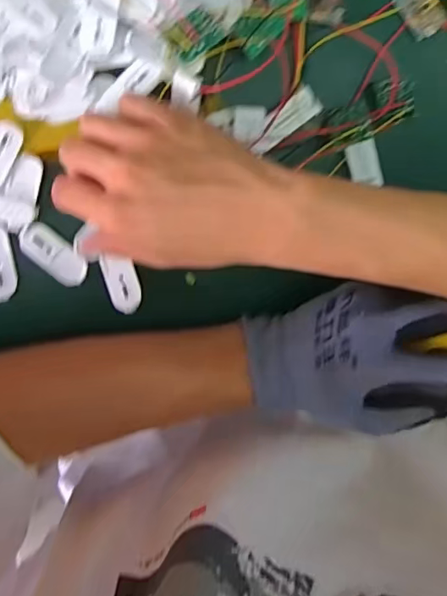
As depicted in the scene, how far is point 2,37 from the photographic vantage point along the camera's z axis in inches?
10.90

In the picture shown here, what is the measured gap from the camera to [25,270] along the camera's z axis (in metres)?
0.346

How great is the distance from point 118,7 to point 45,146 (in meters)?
0.099

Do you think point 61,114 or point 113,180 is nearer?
point 113,180

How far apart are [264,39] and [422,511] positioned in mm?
305

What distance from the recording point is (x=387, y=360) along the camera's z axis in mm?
291

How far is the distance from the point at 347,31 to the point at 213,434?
0.958 feet

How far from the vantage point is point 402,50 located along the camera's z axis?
349 mm

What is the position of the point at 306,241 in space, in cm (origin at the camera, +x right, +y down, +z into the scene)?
(4.3, -3.3, 27.6)

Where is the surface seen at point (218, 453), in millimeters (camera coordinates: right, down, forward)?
(-4, 94, 383)

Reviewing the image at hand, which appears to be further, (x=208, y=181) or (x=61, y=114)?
(x=61, y=114)

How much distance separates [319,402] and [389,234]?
0.116 meters

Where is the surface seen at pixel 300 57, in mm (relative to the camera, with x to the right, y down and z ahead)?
(53, -165, 326)

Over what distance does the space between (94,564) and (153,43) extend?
277mm

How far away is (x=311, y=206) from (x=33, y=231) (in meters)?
0.184

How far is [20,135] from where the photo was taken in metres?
0.302

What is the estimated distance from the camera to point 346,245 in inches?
10.76

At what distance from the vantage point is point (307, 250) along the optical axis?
0.912ft

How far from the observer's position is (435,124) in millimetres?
387

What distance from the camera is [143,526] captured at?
0.327 metres
